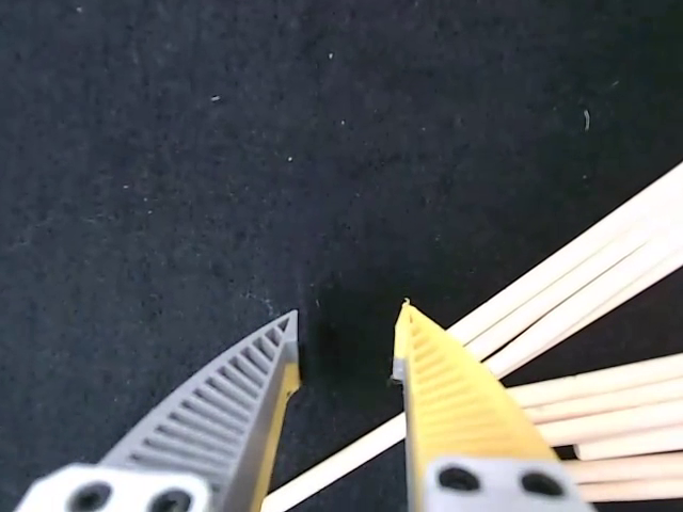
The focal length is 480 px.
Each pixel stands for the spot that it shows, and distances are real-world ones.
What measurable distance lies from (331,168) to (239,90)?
0.102 ft

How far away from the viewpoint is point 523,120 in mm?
122

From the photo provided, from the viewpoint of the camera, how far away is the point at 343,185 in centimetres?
12.6

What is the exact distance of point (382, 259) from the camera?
0.127m

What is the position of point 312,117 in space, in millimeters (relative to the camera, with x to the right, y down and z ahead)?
(-5, -34, 125)

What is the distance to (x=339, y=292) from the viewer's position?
12.9cm

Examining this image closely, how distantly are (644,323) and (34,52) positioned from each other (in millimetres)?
174

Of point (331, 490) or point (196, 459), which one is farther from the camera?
point (331, 490)

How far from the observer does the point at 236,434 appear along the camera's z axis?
0.085 m

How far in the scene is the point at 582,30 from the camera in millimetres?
119

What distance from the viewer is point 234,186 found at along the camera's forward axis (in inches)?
5.04

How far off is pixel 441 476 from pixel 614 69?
105 millimetres

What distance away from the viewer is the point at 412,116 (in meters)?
0.123

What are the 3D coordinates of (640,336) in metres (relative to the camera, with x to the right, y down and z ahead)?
(0.080, 0.022, 0.125)

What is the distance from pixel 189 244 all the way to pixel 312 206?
0.035 meters

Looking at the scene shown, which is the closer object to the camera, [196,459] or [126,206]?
[196,459]

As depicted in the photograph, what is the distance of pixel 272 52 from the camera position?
12.4 centimetres

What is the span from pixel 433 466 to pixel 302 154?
0.081 metres

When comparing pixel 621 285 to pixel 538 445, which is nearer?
pixel 538 445

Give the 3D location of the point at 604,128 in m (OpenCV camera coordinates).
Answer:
(0.068, -0.030, 0.121)
